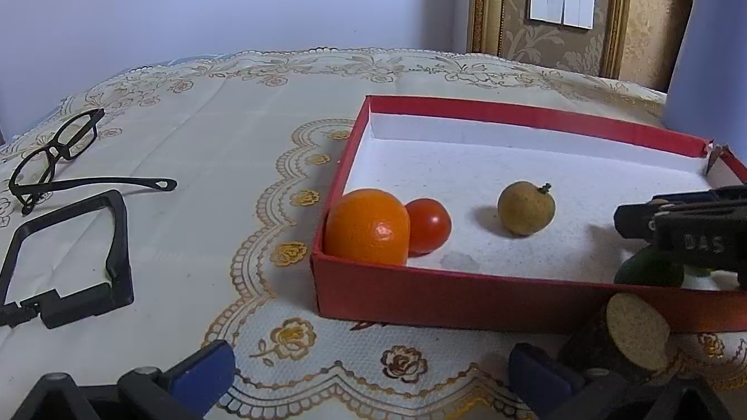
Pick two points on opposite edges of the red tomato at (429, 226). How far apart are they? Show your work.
Physical size ≈ 2.5 cm
Opposite edges: (427, 198), (431, 251)
Size in the image = √((431 − 427)² + (251 − 198)²) = 53 px
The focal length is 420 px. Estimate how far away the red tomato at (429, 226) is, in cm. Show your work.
Distance = focal length × physical size / size in the image = 420 × 2.5 / 53 = 19.8 cm
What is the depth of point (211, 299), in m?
0.177
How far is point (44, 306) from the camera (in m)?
0.155
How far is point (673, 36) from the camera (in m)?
0.805
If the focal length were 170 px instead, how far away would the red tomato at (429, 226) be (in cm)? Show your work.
Distance = focal length × physical size / size in the image = 170 × 2.5 / 53 = 8.0 cm
